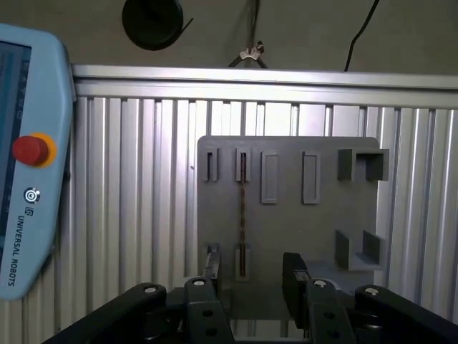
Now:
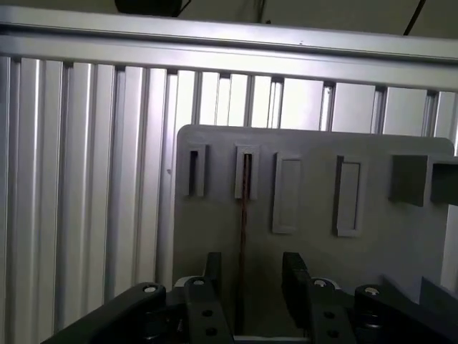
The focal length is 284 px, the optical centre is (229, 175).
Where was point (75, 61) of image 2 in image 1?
[128, 97]
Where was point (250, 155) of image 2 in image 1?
[244, 154]
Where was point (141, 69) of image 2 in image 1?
[171, 100]
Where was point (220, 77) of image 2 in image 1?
[223, 103]
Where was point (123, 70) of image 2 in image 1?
[159, 101]
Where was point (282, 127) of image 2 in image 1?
[265, 134]
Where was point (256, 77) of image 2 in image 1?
[247, 103]
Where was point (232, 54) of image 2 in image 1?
[230, 88]
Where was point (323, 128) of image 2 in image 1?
[292, 134]
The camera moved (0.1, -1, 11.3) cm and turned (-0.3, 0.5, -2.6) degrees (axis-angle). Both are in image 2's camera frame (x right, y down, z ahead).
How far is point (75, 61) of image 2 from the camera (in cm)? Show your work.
Match in image 1: (128, 97)
Lens distortion: small
Corrected for the turn = (128, 97) rotated by (0.3, -0.5, 2.6) degrees = (129, 91)
Shift in x = 129 − 75 = 54 px
Pixels from centre = 129 − 229 = -100 px
Depth = (focal length × move right − pixels from centre × move ahead) / shift = (284 × 0.1 − (-100) × 11.3) / 54 = (28.4 − (-1130)) / 54 = 1158.4 / 54 = 21.5 cm
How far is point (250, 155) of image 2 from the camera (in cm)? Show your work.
Match in image 1: (244, 154)
Lens distortion: small
Corrected for the turn = (244, 154) rotated by (0.3, -0.5, 2.6) degrees = (242, 153)
Shift in x = 242 − 250 = -8 px, too small to triangulate
Estimated depth ≈ 19.0 cm
